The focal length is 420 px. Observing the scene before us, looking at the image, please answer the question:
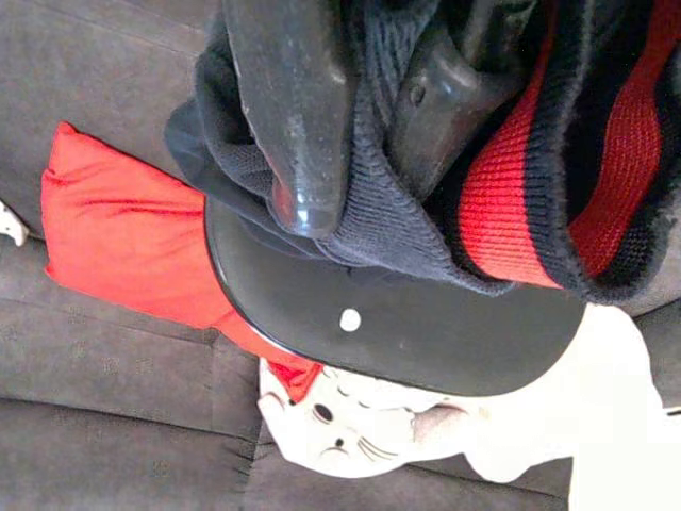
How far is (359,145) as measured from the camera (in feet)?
0.199

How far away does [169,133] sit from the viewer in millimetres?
237

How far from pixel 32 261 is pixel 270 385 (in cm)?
51.6

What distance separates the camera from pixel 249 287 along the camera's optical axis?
0.361 m

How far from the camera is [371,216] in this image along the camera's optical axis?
0.069 metres

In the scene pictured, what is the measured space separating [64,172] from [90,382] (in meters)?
0.436

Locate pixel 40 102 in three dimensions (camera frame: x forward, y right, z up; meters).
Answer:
(0.534, -0.387, 0.207)

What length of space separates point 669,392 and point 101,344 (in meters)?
1.088

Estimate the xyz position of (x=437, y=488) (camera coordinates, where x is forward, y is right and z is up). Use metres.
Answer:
(0.922, 0.214, -0.497)

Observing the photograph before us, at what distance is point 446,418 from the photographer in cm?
79.0

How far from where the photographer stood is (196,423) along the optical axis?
2.843 feet

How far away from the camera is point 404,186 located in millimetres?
66

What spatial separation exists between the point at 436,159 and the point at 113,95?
1.955 feet

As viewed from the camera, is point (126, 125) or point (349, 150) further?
point (126, 125)

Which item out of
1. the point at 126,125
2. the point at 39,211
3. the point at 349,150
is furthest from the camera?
the point at 39,211

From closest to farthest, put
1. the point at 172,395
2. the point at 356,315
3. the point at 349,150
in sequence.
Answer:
the point at 349,150
the point at 356,315
the point at 172,395

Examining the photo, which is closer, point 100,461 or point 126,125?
point 126,125

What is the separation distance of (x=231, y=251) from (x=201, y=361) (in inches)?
23.57

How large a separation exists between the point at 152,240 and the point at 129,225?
0.125 ft

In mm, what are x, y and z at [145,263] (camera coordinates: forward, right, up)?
(655, -307, 0)

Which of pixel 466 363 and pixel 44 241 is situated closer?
pixel 466 363

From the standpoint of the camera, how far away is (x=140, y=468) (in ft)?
2.656

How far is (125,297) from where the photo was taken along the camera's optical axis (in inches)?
29.60
